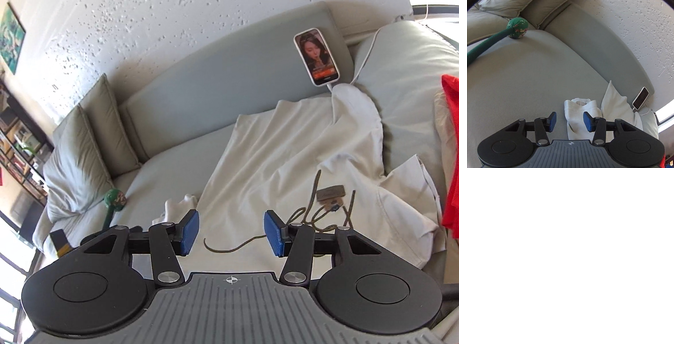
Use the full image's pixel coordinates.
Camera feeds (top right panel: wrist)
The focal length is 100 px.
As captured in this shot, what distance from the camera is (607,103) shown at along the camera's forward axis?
1.232 ft

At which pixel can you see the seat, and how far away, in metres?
(531, 77), 0.207 metres

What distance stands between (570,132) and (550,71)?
0.175 metres

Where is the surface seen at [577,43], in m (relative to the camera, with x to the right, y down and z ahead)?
(0.033, -0.276, 0.506)

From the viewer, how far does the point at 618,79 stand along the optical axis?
54.3 cm

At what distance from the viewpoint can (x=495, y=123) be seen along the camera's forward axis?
0.099 meters

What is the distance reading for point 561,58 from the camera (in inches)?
13.98

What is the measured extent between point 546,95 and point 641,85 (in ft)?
2.065

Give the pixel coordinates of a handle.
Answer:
(490, 42)

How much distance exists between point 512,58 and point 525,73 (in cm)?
5.7

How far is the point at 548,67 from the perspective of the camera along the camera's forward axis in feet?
0.894

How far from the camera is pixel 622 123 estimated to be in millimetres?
84

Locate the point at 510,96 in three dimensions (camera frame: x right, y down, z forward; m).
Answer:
(-0.106, 0.010, 0.142)

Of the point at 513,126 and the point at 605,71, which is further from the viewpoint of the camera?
the point at 605,71

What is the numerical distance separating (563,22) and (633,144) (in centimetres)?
63.0

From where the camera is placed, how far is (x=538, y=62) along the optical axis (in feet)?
0.840

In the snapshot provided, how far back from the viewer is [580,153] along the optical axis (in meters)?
0.049

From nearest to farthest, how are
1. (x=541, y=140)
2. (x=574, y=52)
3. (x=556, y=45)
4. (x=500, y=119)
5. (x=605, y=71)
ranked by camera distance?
(x=541, y=140) → (x=500, y=119) → (x=556, y=45) → (x=574, y=52) → (x=605, y=71)

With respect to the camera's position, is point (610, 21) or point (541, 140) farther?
point (610, 21)
